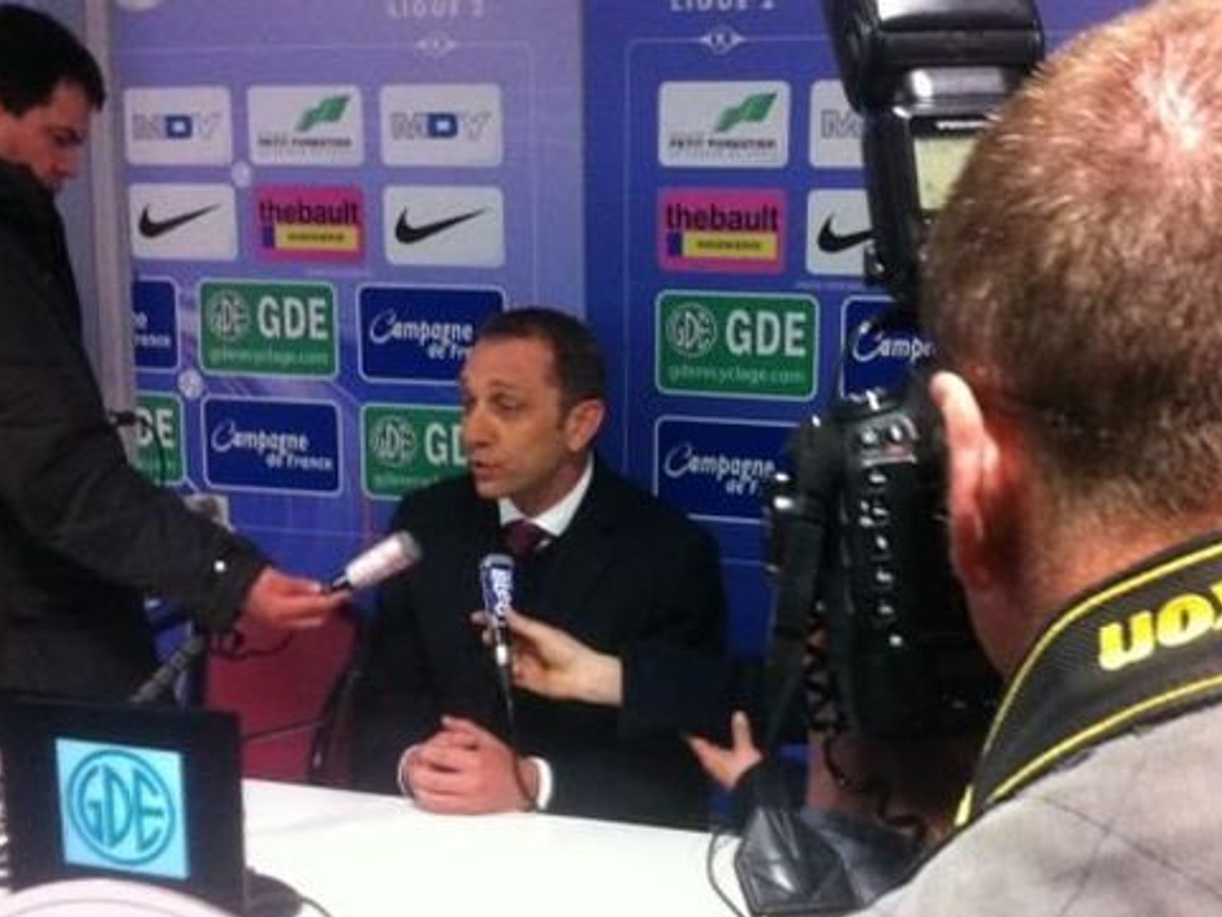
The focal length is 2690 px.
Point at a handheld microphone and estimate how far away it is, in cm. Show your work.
Pixel: (499, 615)
Opposite edges: (494, 555), (509, 709)
Size in pixels = sqrt((509 - 494)**2 + (709 - 555)**2) = 155 px
Real size ~ 20.6 cm
Depth = focal length * real size / size in pixels = 2690 * 20.6 / 155 = 357.5 cm
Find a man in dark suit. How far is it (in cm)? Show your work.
Pixel: (560, 582)
Opposite edges: (534, 806), (544, 313)
Size in pixels = sqrt((544 - 534)**2 + (806 - 313)**2) = 493 px
Real size ~ 70.3 cm
Depth = focal length * real size / size in pixels = 2690 * 70.3 / 493 = 383.6 cm
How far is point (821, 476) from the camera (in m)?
2.354
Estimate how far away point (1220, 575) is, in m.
1.724
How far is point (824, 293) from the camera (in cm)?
420.4
